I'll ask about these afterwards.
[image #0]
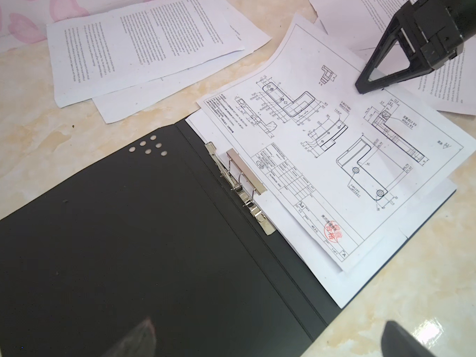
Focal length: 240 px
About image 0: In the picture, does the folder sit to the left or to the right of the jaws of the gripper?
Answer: left
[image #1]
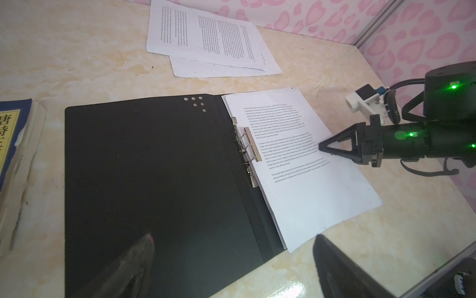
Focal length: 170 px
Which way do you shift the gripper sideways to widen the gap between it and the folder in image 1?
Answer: right
